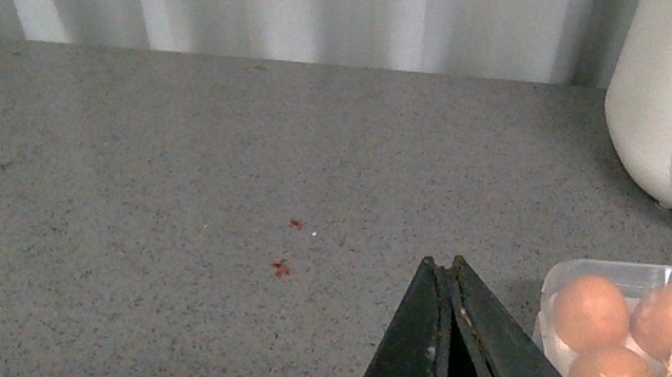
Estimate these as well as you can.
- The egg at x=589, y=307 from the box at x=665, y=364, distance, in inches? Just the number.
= 1.8
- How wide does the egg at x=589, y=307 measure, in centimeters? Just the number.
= 4.0
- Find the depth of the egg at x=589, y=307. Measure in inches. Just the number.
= 12.1
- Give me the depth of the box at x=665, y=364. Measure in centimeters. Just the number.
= 28.1
